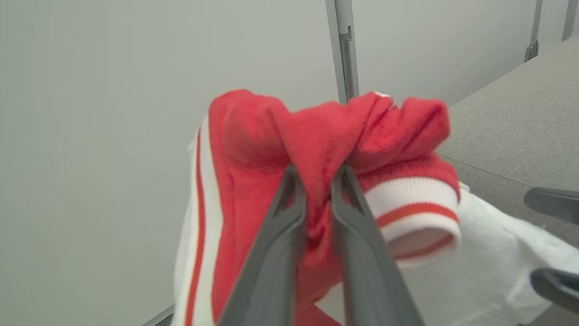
### How distant is pixel <70, 41> from the bunched red-and-white garment located at <326, 145>?
A. 168 millimetres
B. 97 millimetres
C. 290 millimetres
D. 502 millimetres
D.

### Give the depth of the bunched red-and-white garment located at <326, 145> relative to the camera.
A. 153 millimetres
B. 91 millimetres
C. 54 millimetres
B.

### camera to pixel <154, 100> distance pls
A. 531 millimetres
B. 291 millimetres
C. 159 millimetres
A.

### please estimate depth for pixel <516, 297>
A. 41 millimetres
B. 68 millimetres
C. 112 millimetres
C.

### depth from camera for pixel <70, 41>
A. 2149 millimetres
B. 1271 millimetres
C. 752 millimetres
D. 445 millimetres
D.

